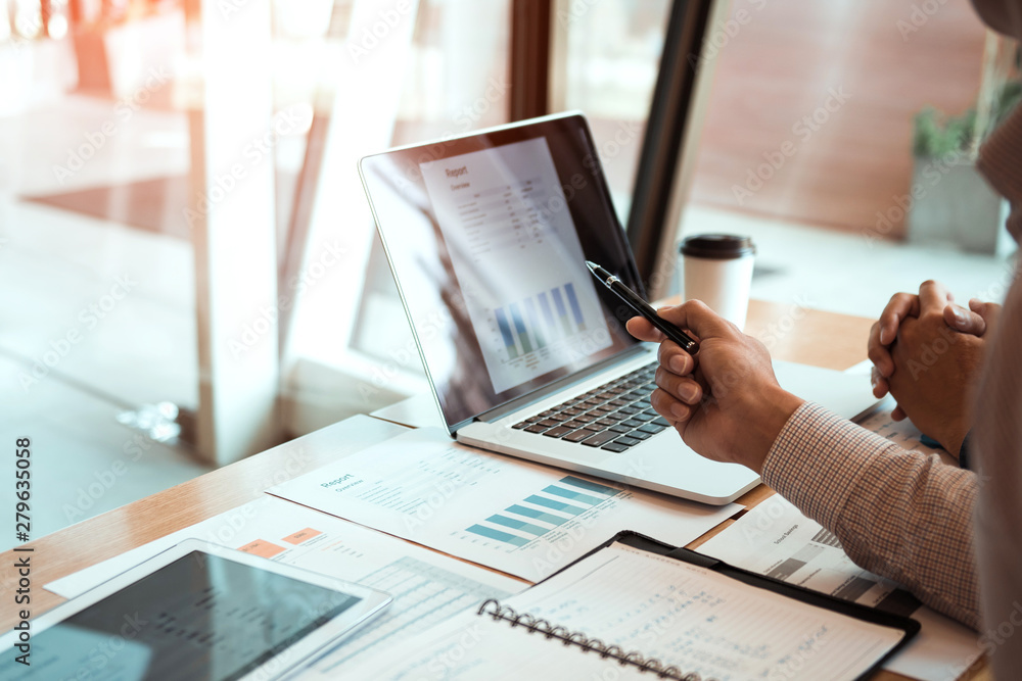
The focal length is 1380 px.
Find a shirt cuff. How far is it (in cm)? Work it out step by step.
Location: (820, 461)
Edge pixels: (789, 500), (851, 422)
Size in the image = √((851 − 789)² + (500 − 422)²) = 100 px
True size ≈ 7.2 cm
Distance from the camera = focal length × true size / size in the image = 1380 × 7.2 / 100 = 99.4 cm
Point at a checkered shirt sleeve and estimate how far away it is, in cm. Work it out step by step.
Location: (883, 504)
Edge pixels: (785, 427), (977, 592)
Size in the image = √((977 − 785)² + (592 − 427)²) = 253 px
True size ≈ 17.9 cm
Distance from the camera = focal length × true size / size in the image = 1380 × 17.9 / 253 = 97.6 cm
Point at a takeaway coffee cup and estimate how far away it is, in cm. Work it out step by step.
Location: (718, 273)
Edge pixels: (702, 234), (741, 328)
Size in the image = √((741 − 702)² + (328 − 234)²) = 102 px
True size ≈ 10.8 cm
Distance from the camera = focal length × true size / size in the image = 1380 × 10.8 / 102 = 146.1 cm
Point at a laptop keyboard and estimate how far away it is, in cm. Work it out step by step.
Location: (604, 415)
Edge pixels: (512, 427), (649, 404)
Size in the image = √((649 − 512)² + (427 − 404)²) = 139 px
True size ≈ 12.3 cm
Distance from the camera = focal length × true size / size in the image = 1380 × 12.3 / 139 = 122.1 cm
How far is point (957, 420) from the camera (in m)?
1.184
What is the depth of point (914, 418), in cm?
121.6
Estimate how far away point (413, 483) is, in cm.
111.7
